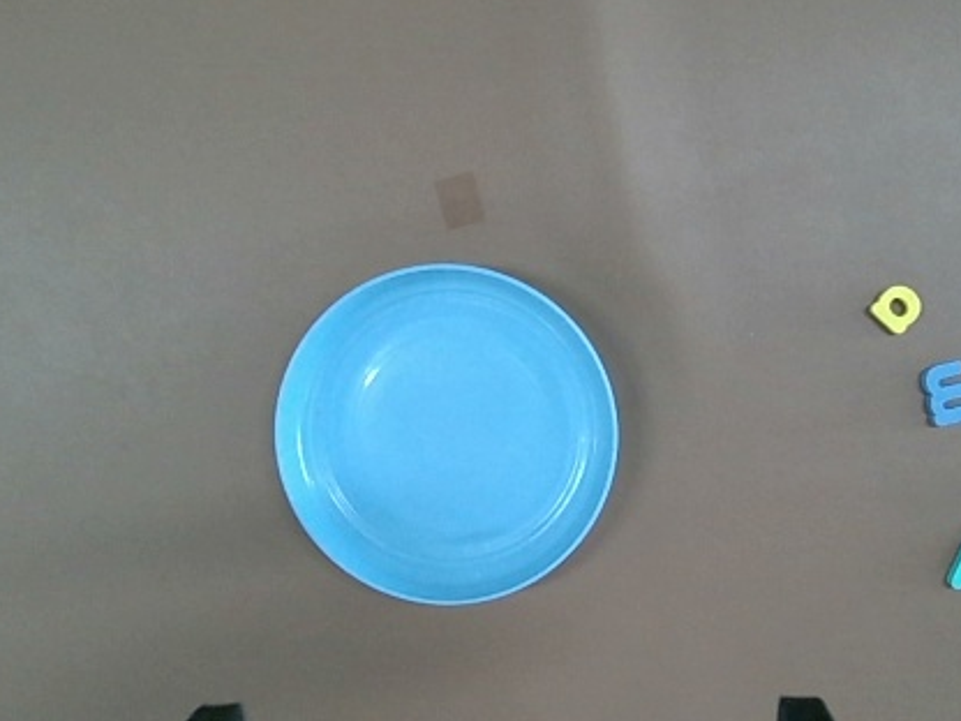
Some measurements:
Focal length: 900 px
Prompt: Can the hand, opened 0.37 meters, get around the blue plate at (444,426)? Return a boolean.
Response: True

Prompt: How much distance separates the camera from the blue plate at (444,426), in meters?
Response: 0.535 meters

